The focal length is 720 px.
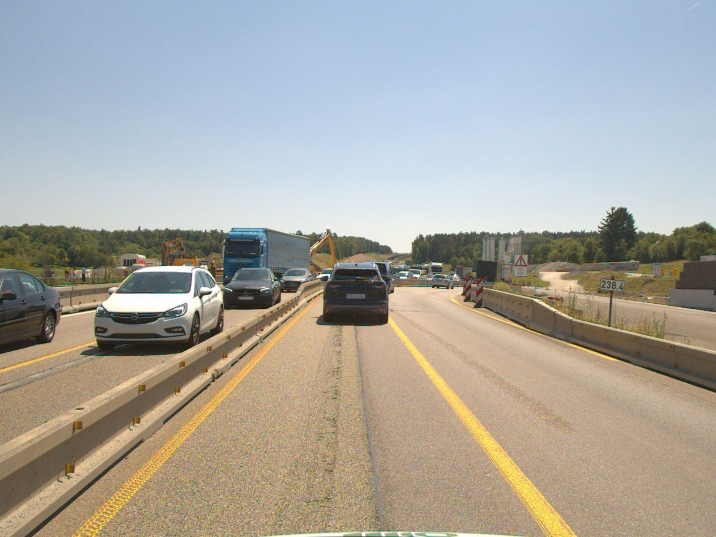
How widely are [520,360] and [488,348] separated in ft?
5.61

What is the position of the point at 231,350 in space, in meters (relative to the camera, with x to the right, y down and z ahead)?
(-1.96, 1.22, 11.21)

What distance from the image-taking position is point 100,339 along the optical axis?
15.3 meters

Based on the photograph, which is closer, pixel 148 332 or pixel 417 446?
pixel 417 446

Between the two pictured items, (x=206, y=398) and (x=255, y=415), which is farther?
(x=206, y=398)

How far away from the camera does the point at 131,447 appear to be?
228 inches

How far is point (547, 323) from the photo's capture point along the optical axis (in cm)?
1888

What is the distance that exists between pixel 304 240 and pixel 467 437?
54878 millimetres

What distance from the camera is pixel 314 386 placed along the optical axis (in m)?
9.20

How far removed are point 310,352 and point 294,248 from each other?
149 feet

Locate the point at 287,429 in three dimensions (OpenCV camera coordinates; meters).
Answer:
(-0.66, 1.44, 6.77)

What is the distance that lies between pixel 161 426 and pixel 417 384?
3763 millimetres

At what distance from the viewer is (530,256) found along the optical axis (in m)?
67.5

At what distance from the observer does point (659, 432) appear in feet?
22.9

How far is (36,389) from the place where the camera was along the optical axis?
8.93 m

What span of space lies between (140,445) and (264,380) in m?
3.71

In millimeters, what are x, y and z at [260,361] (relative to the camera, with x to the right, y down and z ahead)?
(-1565, 1427, 11586)

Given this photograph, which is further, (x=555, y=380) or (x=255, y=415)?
(x=555, y=380)

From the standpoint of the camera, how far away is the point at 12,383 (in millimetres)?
9491

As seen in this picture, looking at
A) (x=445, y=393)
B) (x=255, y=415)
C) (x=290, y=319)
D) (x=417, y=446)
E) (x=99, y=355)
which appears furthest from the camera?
(x=290, y=319)

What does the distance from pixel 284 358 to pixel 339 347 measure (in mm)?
1851

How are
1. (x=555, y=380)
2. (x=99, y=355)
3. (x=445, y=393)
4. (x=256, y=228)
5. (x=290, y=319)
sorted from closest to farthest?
(x=445, y=393)
(x=555, y=380)
(x=99, y=355)
(x=290, y=319)
(x=256, y=228)

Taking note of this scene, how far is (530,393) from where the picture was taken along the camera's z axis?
895 centimetres
